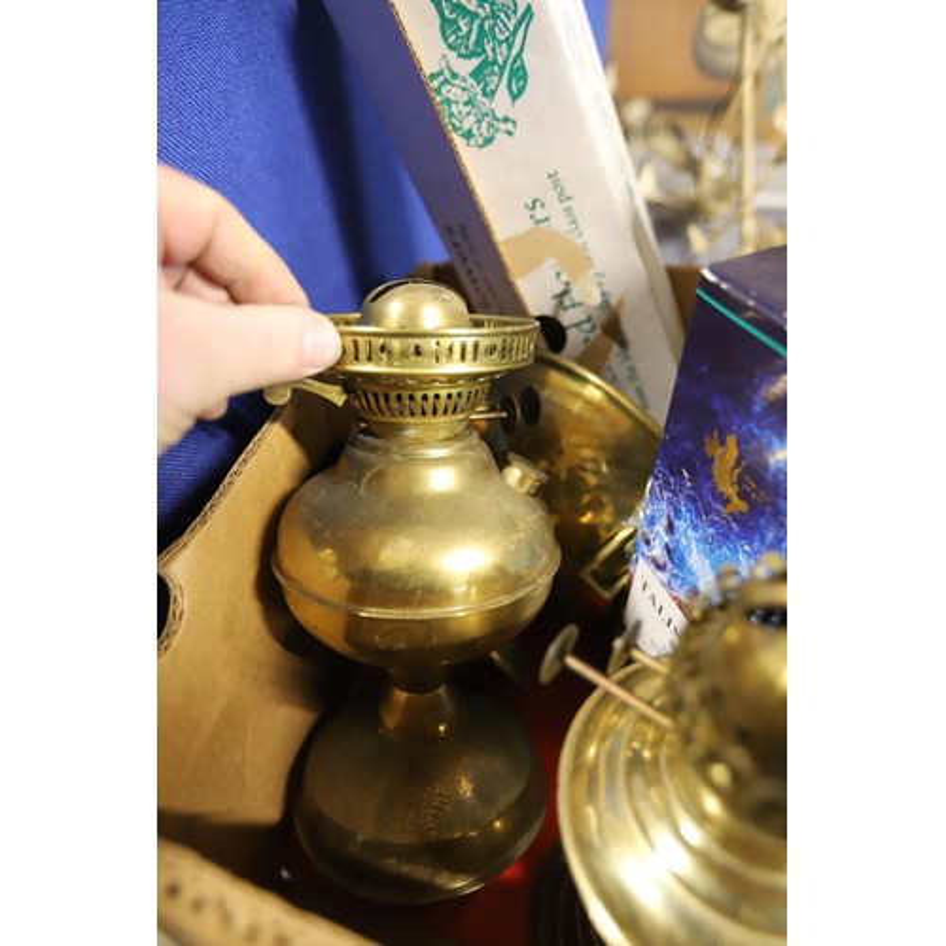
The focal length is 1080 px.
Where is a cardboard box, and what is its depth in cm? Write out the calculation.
Location: (716, 451)
Endpoints: (666, 651), (765, 250)
Span in pixels = √((765 − 666)² + (651 − 250)²) = 413 px
True span ≈ 18.0 cm
Depth = focal length × true span / span in pixels = 1080 × 18.0 / 413 = 47.1 cm
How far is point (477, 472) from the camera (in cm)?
56.2
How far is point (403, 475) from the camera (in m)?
0.543
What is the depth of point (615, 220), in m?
0.698
